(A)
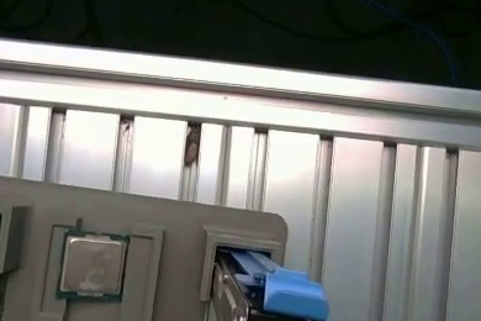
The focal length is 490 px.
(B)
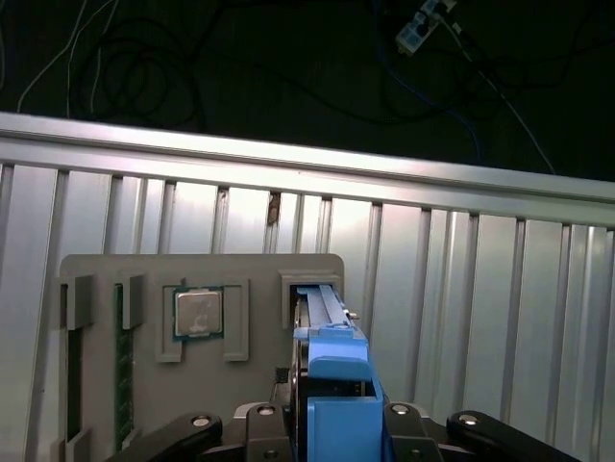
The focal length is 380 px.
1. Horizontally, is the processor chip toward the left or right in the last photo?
left
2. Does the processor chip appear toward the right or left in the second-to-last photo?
left
